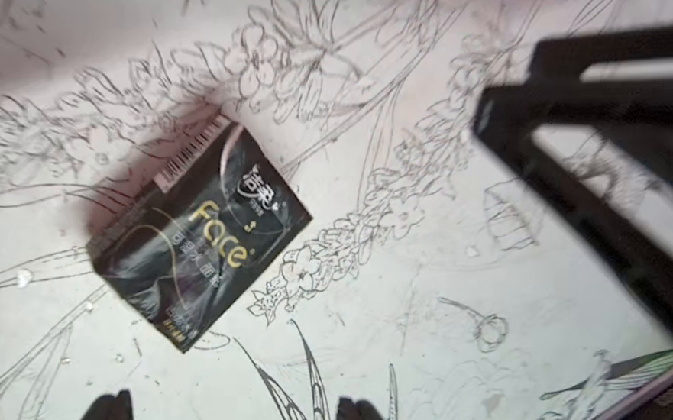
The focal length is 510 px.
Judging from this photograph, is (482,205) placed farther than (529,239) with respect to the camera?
No

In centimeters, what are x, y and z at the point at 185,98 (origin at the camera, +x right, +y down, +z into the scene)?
(-5.2, -3.5, 16.5)

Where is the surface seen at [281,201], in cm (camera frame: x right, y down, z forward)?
(-2.0, -0.3, 17.3)

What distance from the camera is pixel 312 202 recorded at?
0.207m

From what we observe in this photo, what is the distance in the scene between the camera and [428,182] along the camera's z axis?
0.234 meters

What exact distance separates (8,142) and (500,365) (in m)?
0.258

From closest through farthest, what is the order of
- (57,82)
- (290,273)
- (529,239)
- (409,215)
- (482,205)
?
(57,82) → (290,273) → (409,215) → (482,205) → (529,239)

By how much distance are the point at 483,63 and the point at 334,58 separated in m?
0.072

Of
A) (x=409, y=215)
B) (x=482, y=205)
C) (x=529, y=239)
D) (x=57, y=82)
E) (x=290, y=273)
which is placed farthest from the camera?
(x=529, y=239)

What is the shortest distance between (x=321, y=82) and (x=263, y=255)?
0.064 metres

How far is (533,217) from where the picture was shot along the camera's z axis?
10.90 inches

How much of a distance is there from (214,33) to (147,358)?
0.115 m

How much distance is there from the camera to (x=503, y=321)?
291 millimetres

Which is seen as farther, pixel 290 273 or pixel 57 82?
pixel 290 273

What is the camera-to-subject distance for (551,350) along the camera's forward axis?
1.047 feet

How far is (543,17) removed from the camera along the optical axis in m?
0.236

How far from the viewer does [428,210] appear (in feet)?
0.785

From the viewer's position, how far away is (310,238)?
0.212 metres

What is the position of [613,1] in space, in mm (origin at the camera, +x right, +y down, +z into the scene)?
(124, -91, 255)

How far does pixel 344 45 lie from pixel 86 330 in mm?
134

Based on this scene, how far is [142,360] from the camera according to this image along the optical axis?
7.53 inches

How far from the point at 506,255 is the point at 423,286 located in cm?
5.0

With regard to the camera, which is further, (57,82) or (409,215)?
(409,215)
